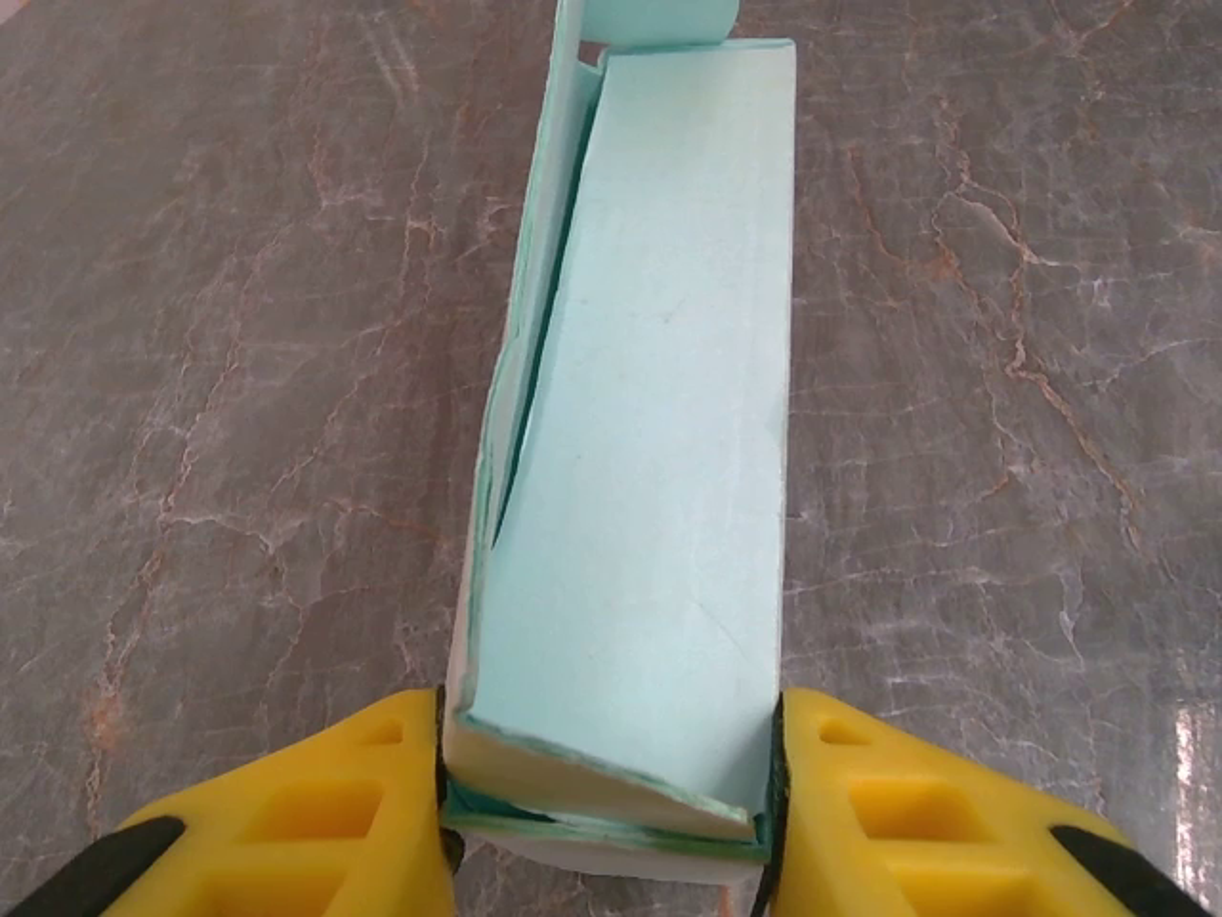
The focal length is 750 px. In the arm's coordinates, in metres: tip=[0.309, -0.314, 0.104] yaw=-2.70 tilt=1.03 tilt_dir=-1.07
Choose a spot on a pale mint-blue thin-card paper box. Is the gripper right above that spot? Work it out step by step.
Pale mint-blue thin-card paper box: at (650, 440)
Spot straight below the gripper: (611, 738)
Gap right in the image ~ 0.007 m
Gap up in the image ~ 0.038 m
Image right, in the arm's axes = (cos(yaw), sin(yaw)) = (cos(-2.70), sin(-2.70)) = (-0.904, -0.427)
Image up, in the arm's axes = (-sin(yaw), cos(yaw)) = (0.427, -0.904)
Move = gap right * image right + gap up * image up = 0.007 * (-0.904, -0.427) + 0.038 * (0.427, -0.904) = (0.010, -0.037) m
Goal = tip + move = (0.309, -0.314) + (0.010, -0.037) = (0.319, -0.351) m
Length of the move = sqrt(0.010**2 + (-0.037)**2) = 0.038 m
Lined up (within 0.02 m)? 0.038 >= 0.02, so no
